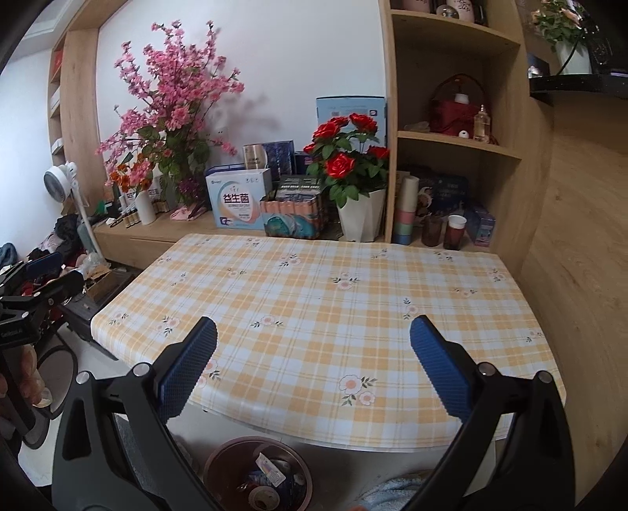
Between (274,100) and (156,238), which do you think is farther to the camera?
(156,238)

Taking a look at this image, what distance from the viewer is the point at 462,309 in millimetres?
485

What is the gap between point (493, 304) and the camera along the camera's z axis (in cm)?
47.8

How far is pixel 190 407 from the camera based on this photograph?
0.723m

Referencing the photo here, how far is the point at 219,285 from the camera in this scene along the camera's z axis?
61.8 cm

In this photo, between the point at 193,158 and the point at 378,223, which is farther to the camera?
the point at 193,158

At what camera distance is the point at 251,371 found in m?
0.396

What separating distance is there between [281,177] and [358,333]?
0.705 m

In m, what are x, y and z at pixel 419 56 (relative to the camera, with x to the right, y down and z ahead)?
(0.411, -0.765, 0.647)

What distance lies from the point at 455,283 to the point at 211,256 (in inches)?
29.37

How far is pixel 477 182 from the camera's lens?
0.840 meters

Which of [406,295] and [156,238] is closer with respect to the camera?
[406,295]

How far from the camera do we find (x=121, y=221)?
50.65 inches

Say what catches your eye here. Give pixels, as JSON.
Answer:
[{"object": "round brown bin", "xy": [258, 475]}]

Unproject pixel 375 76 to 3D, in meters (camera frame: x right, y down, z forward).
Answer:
(0.249, -0.719, 0.780)

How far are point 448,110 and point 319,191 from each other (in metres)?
0.573

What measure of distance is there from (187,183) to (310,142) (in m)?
0.671

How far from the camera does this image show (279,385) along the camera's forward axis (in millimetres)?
370
